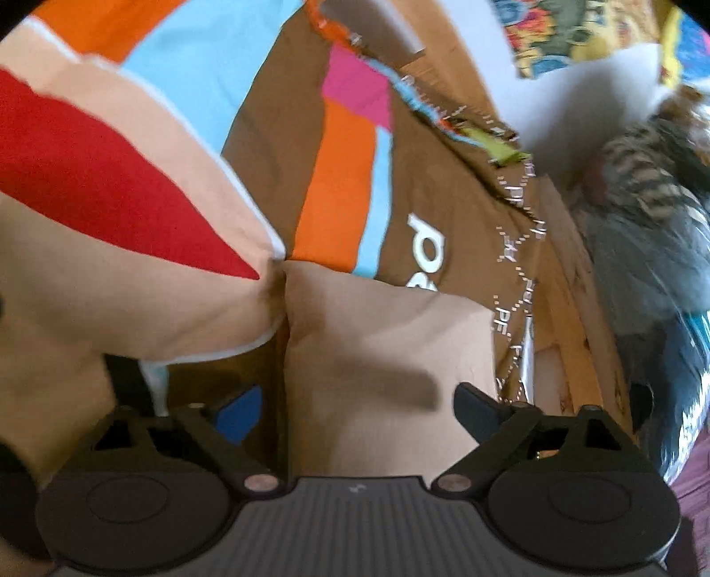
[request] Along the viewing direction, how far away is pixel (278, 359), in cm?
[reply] That's 18.0 centimetres.
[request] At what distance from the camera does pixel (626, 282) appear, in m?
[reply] Estimated at 0.413 metres.
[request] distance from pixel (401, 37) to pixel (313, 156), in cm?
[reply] It's about 28.5 centimetres.
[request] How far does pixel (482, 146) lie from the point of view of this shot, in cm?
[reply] 40.0 centimetres, roughly.
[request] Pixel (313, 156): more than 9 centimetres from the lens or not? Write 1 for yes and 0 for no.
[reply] 1
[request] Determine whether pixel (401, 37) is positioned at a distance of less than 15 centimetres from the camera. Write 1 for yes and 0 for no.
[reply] 0
